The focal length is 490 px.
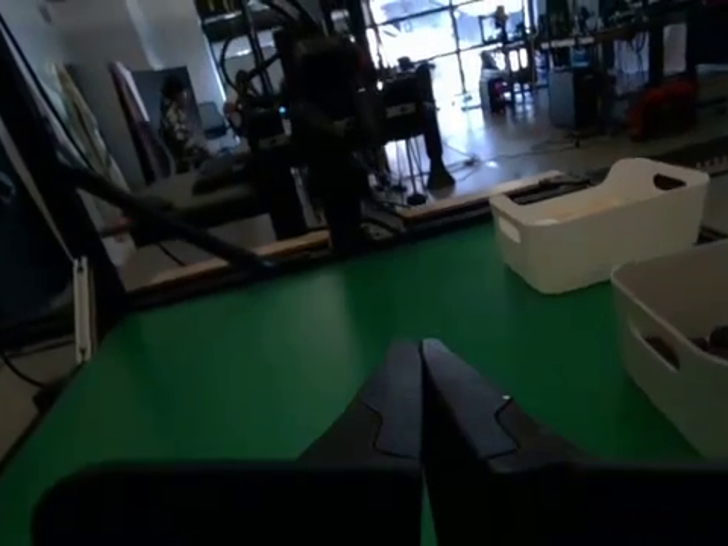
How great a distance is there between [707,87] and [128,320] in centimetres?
583.3

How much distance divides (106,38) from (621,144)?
434.3 centimetres

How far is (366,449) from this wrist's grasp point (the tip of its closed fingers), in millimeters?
50

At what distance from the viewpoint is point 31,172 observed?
25.30 inches

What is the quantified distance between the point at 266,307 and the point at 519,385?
1.190 ft

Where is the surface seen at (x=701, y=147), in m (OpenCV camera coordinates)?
(2.335, -0.865, 3.345)

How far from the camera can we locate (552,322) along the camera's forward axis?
457 millimetres

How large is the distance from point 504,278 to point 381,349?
0.573 ft

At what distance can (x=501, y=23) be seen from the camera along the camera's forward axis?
14.858ft

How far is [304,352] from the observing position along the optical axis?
1.691 feet

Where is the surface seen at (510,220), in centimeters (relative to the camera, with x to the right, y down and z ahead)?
(15.4, -5.5, 51.5)

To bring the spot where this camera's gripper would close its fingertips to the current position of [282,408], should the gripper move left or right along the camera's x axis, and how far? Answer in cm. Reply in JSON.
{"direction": "left", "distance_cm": 8.4}

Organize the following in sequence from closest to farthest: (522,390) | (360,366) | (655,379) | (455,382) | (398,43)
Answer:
1. (455,382)
2. (655,379)
3. (522,390)
4. (360,366)
5. (398,43)

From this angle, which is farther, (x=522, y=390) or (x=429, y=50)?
(x=429, y=50)

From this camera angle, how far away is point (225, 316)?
2.135 ft

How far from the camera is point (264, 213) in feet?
3.69

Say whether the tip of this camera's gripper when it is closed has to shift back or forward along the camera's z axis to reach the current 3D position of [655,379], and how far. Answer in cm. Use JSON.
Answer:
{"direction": "forward", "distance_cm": 20.9}

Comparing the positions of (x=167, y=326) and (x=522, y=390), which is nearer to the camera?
(x=522, y=390)

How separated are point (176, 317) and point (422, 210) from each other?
1.360ft

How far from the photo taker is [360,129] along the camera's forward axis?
0.50m

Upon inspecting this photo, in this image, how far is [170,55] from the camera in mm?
4306

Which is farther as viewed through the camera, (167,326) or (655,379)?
(167,326)

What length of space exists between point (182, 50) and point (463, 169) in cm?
263.7

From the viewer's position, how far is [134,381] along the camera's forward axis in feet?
1.78

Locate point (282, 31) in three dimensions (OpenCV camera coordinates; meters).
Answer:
(-0.088, -0.263, 0.537)

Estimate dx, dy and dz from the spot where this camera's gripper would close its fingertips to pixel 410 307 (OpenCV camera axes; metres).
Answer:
(0.040, 0.019, 0.443)

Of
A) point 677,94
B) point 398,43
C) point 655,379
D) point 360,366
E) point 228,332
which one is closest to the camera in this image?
point 655,379
